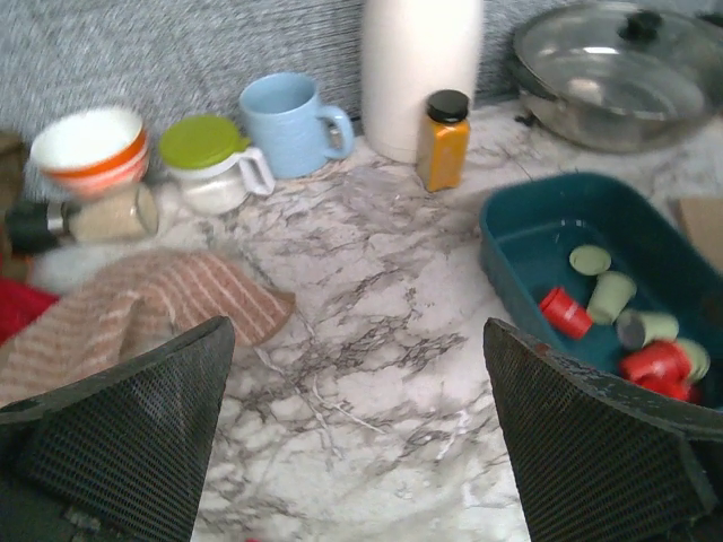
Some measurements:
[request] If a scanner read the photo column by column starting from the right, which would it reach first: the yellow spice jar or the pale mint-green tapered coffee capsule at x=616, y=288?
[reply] the pale mint-green tapered coffee capsule
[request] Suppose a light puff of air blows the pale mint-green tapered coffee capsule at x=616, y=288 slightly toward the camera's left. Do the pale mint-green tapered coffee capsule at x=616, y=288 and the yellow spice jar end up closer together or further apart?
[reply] closer together
